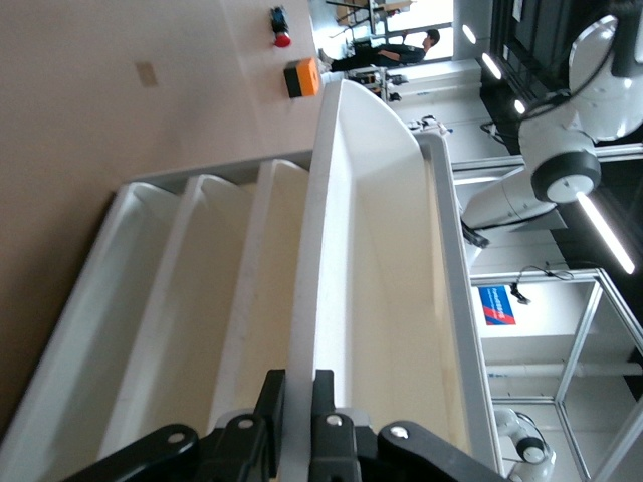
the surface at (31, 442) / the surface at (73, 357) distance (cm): 5.3
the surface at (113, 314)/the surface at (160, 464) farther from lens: surface at (113, 314)
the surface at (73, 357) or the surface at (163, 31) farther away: surface at (163, 31)
